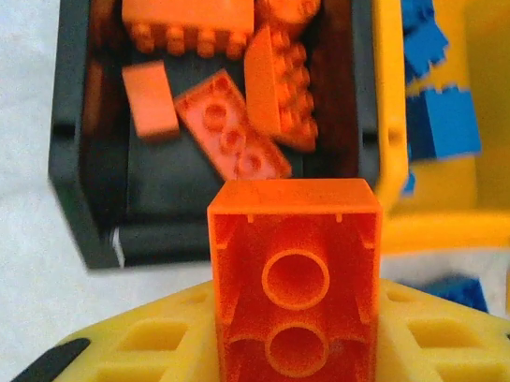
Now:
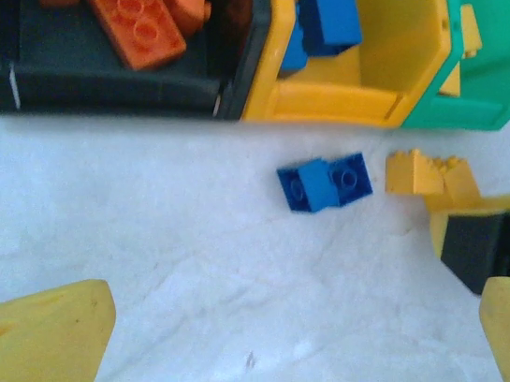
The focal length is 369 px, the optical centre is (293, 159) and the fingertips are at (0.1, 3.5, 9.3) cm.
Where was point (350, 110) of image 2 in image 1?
[469, 237]
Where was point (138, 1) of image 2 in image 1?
[241, 132]
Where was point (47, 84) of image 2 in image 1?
[152, 243]
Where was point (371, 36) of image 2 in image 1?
[491, 135]
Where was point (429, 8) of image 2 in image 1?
out of view
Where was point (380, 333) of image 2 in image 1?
out of view
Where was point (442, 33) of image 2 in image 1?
out of view
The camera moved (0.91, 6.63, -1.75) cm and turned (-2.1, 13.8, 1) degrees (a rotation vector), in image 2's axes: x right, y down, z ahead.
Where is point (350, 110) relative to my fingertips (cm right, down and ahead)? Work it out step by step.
Match in image 1: (469, 237)
Lens distortion: small
Corrected for the turn = (469, 237) rotated by (2.1, -13.8, -1) degrees = (370, 215)
Disparity in y = 215 - 110 = 105 px
Pixels from centre = 215 - 159 = 56 px
Depth = (focal length * move down - pixels from centre * move ahead) / disparity = (369 * 6.63 - 56 * (-1.75)) / 105 = (2446.47 - (-98)) / 105 = 2544.47 / 105 = 24.2 cm
Right of the camera = (x - centre x) * depth / focal length = (350 - 293) * 24.2 / 369 = 3.7 cm
Down from the camera = (y - centre y) * depth / focal length = (110 - 159) * 24.2 / 369 = -3.2 cm
From the fingertips = (right, down, depth) - fingertips = (3.7, -3.2, 24.2) - (0.1, 3.5, 9.3) = (3.6, -6.7, 14.9) cm
Would the fingertips close on that exact spot? no
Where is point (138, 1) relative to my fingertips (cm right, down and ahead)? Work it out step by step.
Match in image 1: (241, 132)
Lens distortion: small
Corrected for the turn = (241, 132) rotated by (2.1, -13.8, -1) degrees = (144, 118)
Disparity in y = 118 - 1 = 117 px
Pixels from centre = 118 - 159 = -41 px
Depth = (focal length * move down - pixels from centre * move ahead) / disparity = (369 * 6.63 - (-41) * (-1.75)) / 117 = (2446.47 - 71.75) / 117 = 2374.72 / 117 = 20.3 cm
Right of the camera = (x - centre x) * depth / focal length = (138 - 293) * 20.3 / 369 = -8.5 cm
Down from the camera = (y - centre y) * depth / focal length = (1 - 159) * 20.3 / 369 = -8.7 cm
From the fingertips = (right, down, depth) - fingertips = (-8.5, -8.7, 20.3) - (0.1, 3.5, 9.3) = (-8.6, -12.2, 11.0) cm
Would the fingertips close on that exact spot? no
